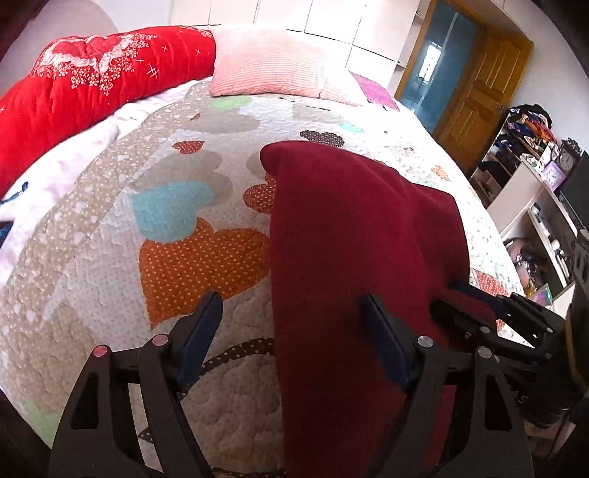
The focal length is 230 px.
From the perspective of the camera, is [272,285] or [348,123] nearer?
[272,285]

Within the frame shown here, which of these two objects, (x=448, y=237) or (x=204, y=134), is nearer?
(x=448, y=237)

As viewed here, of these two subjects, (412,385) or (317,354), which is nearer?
(412,385)

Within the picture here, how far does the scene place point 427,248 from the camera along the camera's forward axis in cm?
16.1

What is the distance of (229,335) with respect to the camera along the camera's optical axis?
0.137 meters

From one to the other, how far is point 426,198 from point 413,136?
1.434ft

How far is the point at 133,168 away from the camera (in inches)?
8.79

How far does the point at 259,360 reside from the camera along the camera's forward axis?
131 mm

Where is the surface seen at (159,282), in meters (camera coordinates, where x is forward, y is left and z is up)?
(0.147, 0.097, -0.031)

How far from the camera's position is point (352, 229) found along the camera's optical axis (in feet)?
0.431

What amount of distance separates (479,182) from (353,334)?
246.2 cm

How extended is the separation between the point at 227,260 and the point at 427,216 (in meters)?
0.172

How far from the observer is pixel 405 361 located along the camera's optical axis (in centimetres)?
6.3

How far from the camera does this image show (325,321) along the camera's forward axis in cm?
10.5

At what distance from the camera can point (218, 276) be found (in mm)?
162

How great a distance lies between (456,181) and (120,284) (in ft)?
1.900

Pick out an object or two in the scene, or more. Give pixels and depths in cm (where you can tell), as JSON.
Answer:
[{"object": "door", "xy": [478, 92]}, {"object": "bed", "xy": [110, 257], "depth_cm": 14.8}, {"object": "dark red garment", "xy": [350, 239], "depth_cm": 12.8}]

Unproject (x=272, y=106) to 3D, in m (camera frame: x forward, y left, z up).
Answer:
(0.398, 0.038, 0.271)
